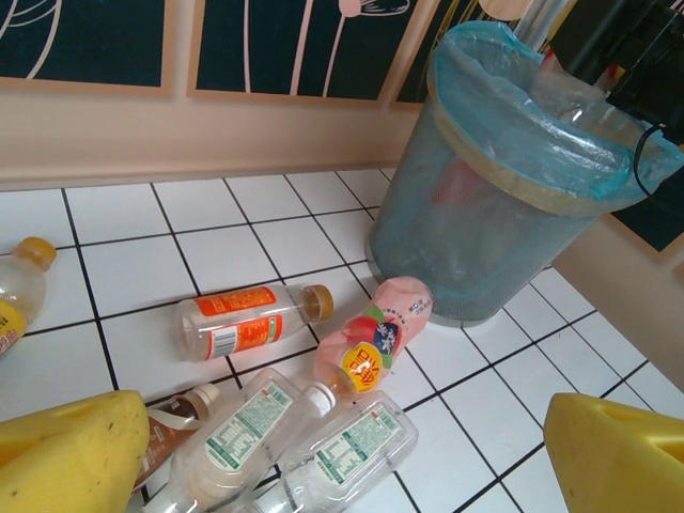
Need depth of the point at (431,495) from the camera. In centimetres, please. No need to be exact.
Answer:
39 centimeters, roughly.
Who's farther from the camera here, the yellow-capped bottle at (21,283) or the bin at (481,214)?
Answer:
The bin is the more distant one.
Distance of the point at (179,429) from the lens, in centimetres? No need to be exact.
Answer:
That's 32 centimeters.
